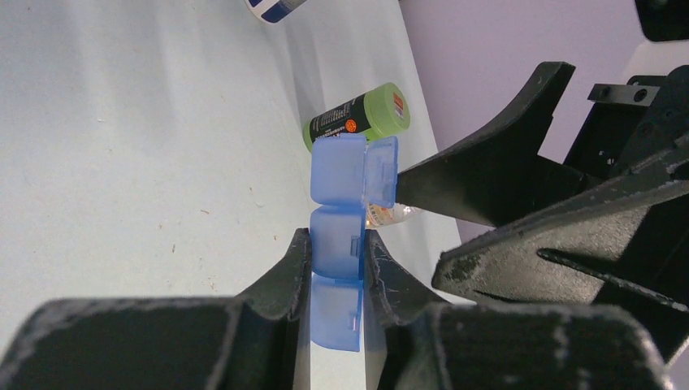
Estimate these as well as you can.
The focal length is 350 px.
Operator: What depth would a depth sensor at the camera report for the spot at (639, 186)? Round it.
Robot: roughly 0.11 meters
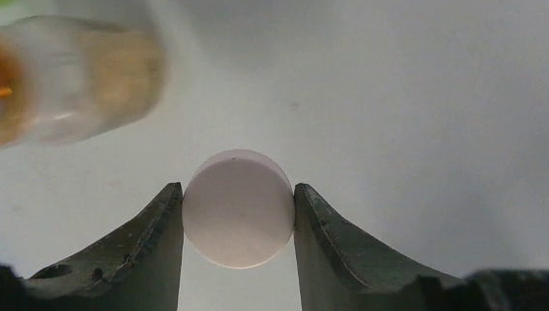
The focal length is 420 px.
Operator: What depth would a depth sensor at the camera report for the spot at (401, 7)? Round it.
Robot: roughly 0.19 meters
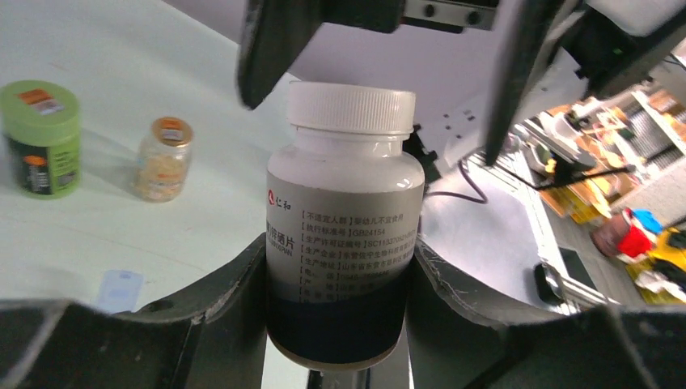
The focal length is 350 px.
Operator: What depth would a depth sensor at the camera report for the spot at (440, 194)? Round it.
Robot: roughly 0.70 meters
